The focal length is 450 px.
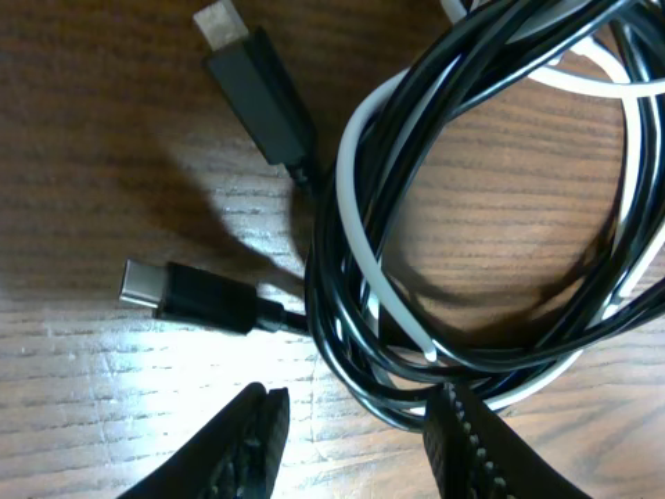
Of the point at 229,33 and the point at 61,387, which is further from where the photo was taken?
the point at 61,387

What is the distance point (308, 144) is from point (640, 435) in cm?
23.4

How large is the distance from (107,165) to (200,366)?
5.0 centimetres

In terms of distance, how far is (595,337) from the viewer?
0.417 ft

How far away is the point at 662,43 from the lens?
0.092m

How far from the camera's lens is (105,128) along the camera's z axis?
0.077 metres

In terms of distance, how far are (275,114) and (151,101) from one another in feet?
0.067

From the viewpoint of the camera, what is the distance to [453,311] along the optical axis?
0.409 ft

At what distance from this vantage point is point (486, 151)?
10.3 cm

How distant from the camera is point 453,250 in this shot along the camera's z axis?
114 mm

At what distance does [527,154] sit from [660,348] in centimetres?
13.1

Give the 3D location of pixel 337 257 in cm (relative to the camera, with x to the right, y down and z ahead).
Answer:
(0.1, 0.2, 9.1)

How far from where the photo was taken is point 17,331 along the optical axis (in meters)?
0.088

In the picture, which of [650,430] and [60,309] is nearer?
[60,309]

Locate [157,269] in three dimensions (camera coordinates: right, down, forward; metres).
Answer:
(-0.034, 0.004, 0.091)

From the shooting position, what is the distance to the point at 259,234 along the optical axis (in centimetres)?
9.5

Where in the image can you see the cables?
(342, 333)
